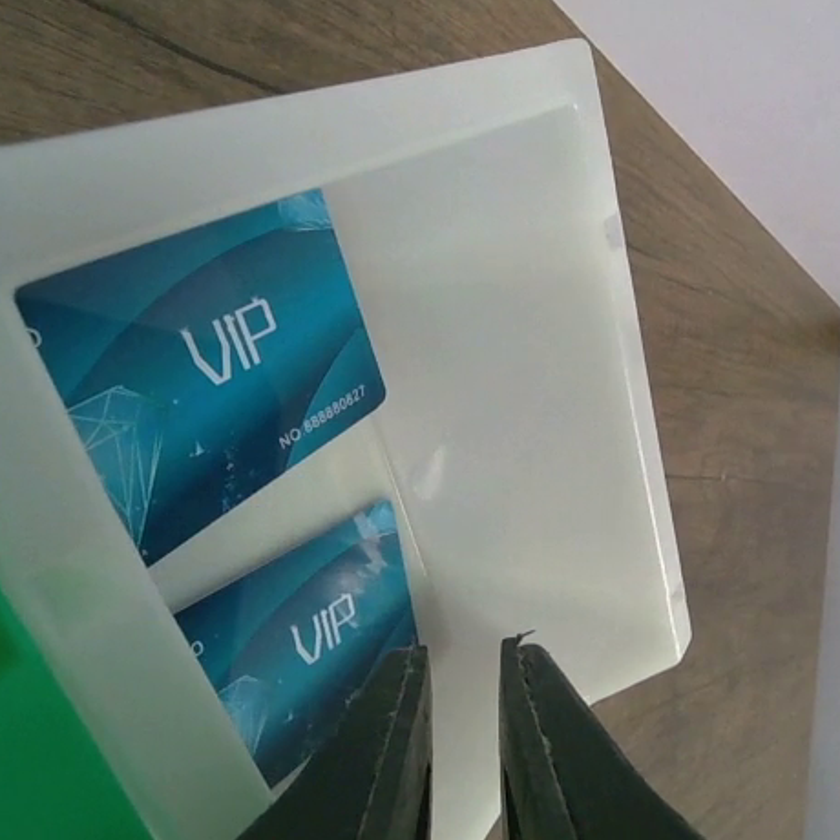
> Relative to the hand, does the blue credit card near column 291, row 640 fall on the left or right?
I'd say left.
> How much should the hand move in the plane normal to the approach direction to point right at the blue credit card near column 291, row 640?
It's 0.042 m left and 0.049 m down in the gripper's frame.
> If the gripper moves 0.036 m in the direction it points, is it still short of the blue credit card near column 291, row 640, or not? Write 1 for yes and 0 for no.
1
